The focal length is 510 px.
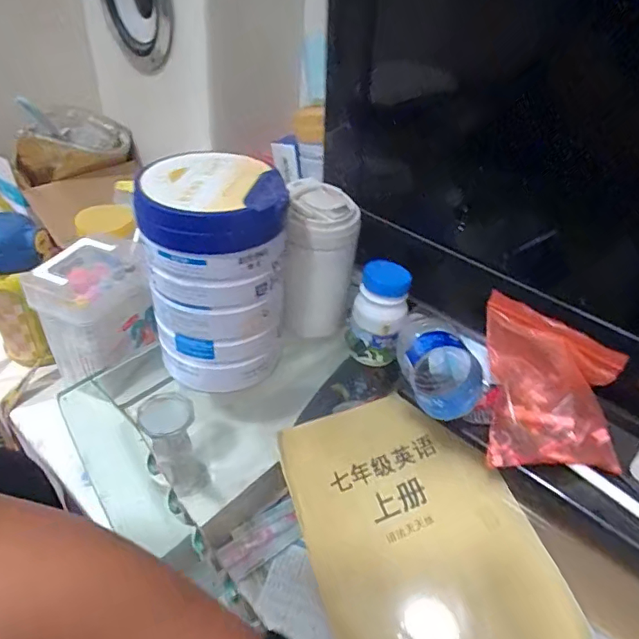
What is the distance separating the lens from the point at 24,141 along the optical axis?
0.751 metres

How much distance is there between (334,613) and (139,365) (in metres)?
0.361

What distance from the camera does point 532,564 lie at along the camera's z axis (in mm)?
468

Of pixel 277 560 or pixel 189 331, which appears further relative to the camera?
pixel 277 560

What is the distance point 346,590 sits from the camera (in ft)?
1.622

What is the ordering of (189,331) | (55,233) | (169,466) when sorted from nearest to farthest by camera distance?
(189,331)
(169,466)
(55,233)

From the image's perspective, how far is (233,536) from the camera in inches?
21.77

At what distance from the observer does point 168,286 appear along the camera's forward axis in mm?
432

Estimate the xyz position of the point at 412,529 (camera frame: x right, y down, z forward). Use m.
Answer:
(0.093, 0.212, 0.514)

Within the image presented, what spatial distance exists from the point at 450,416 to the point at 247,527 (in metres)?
0.277

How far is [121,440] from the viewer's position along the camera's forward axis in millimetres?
532

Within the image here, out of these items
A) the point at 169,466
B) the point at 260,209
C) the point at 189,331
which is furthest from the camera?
the point at 169,466

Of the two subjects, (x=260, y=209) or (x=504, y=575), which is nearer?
(x=260, y=209)

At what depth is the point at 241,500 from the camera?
0.572 metres

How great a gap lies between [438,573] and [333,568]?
0.334 feet

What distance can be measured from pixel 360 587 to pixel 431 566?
72 mm

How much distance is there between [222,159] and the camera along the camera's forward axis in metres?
0.456

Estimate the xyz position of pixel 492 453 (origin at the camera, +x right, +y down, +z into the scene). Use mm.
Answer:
(149, 115, 438)

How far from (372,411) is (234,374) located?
165 mm

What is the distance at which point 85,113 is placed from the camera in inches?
33.37

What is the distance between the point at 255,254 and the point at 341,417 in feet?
0.737

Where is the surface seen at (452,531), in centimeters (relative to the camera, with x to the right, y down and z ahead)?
(13.1, 21.0, 50.3)

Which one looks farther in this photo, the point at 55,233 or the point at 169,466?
the point at 55,233
